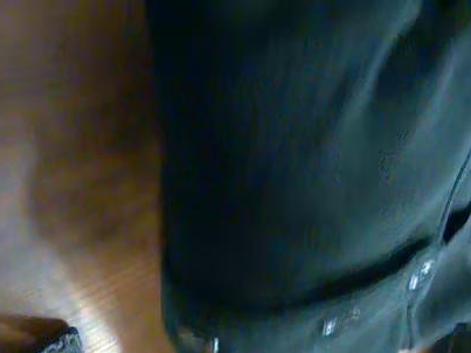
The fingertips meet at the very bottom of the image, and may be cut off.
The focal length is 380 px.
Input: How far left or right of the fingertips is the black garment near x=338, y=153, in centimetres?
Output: 2 to the right
